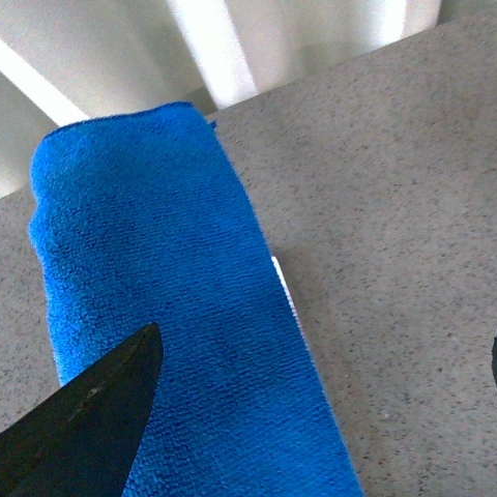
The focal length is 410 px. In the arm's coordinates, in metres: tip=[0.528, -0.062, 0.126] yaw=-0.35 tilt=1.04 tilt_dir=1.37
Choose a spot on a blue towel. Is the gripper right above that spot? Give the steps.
Blue towel: pixel (163, 312)
Where the gripper would land: (365, 428)
Gap right in the picture ≈ -0.078 m
Gap up in the picture ≈ 0.035 m
Picture right, in the arm's axes = (cos(yaw), sin(yaw)) = (cos(-0.35), sin(-0.35)) = (0.939, -0.343)
Picture up, in the arm's axes = (-sin(yaw), cos(yaw)) = (0.343, 0.939)
Move = gap right × picture right + gap up × picture up = -0.078 × (0.939, -0.343) + 0.035 × (0.343, 0.939) = (-0.061, 0.060) m
Target = tip + move = (0.528, -0.062) + (-0.061, 0.060) = (0.467, -0.002) m
Length of the move = √((-0.061)² + 0.060²) = 0.086 m
Lined up (within 0.02 m)? 0.086 ≥ 0.02, so no
